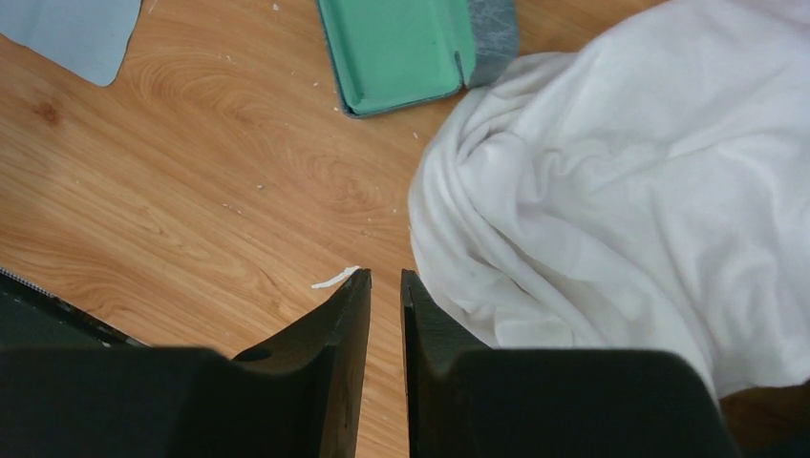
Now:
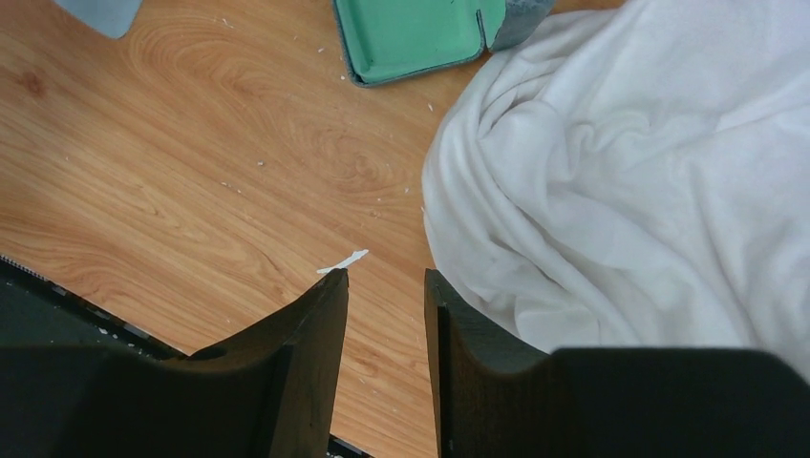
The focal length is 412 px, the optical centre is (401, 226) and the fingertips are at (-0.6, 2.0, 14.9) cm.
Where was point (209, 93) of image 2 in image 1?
[212, 122]
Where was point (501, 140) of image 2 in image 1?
[477, 167]
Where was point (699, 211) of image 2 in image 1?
[658, 228]
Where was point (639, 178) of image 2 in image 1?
[603, 199]
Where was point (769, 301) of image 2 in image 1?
[721, 308]
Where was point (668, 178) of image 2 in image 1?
[629, 199]
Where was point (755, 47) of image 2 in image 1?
[693, 87]
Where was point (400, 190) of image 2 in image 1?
[389, 210]
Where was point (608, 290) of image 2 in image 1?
[577, 301]
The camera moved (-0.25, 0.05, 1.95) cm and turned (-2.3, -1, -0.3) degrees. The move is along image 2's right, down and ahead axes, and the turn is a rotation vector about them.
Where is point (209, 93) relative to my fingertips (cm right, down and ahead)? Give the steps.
Match in image 1: (212, 122)
Lens distortion: small
Without the rotation = (212, 122) rotated by (2.3, 1, 0.3) degrees = (219, 104)
Shift in y = 104 - 93 = 11 px
Pixels from centre = 104 - 226 = -122 px
Depth = (focal length × move down - pixels from centre × move ahead) / shift = (412 × 0.05 - (-122) × 1.95) / 11 = (20.6 - (-237.9)) / 11 = 258.5 / 11 = 23.5 cm
Right of the camera ≈ -11.1 cm
Down from the camera ≈ -7.7 cm
Offset = (right, down, depth) - fingertips = (-11.1, -7.7, 23.5) - (-0.6, 2.0, 14.9) = (-10.5, -9.7, 8.6) cm
Would the fingertips close on that exact spot? no
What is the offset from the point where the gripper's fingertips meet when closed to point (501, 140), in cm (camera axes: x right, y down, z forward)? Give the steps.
Match in image 1: (477, 167)
Lens distortion: small
Without the rotation = (477, 167) rotated by (2.3, 1, 0.3) degrees = (485, 150)
Shift in x = 485 - 501 = -16 px
Pixels from centre = 485 - 401 = 84 px
Depth = (focal length × move right - pixels from centre × move ahead) / shift = (412 × (-0.25) - 84 × 1.95) / (-16) = (-103 - 163.8) / (-16) = -266.8 / (-16) = 16.7 cm
Right of the camera = (x - centre x) × depth / focal length = (501 - 401) × 16.7 / 412 = 4.1 cm
Down from the camera = (y - centre y) × depth / focal length = (140 - 226) × 16.7 / 412 = -3.5 cm
Offset = (right, down, depth) - fingertips = (4.1, -3.5, 16.7) - (-0.6, 2.0, 14.9) = (4.7, -5.5, 1.8) cm
Would the fingertips close on that exact spot? no
